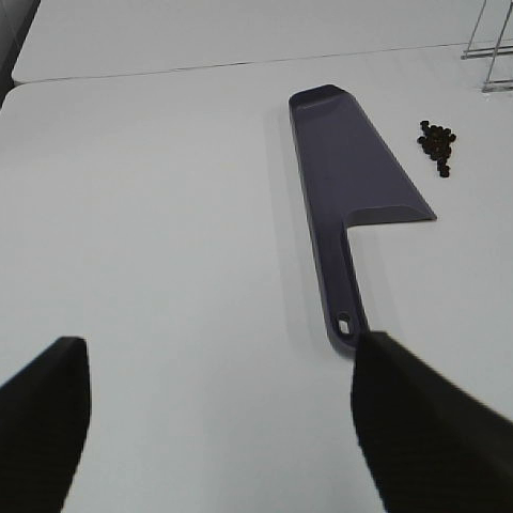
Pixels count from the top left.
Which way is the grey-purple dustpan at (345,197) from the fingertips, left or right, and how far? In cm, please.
12.5 centimetres to the right
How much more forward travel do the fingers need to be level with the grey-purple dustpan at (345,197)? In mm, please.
roughly 374 millimetres
